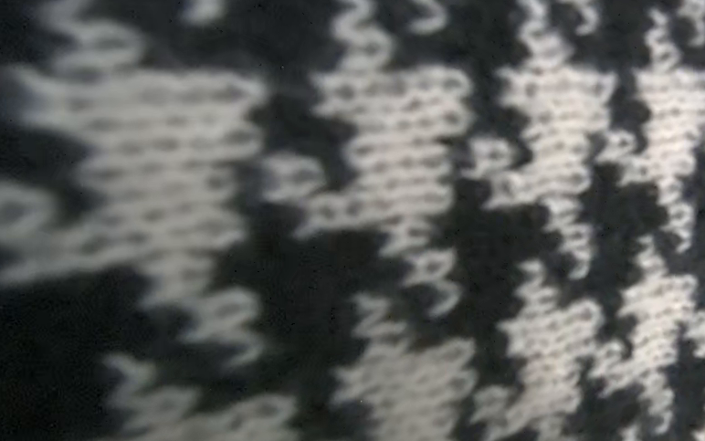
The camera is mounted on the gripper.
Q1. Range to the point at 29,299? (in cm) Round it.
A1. 6 centimetres

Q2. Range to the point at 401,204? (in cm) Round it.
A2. 7 centimetres

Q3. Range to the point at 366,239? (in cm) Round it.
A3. 7 centimetres

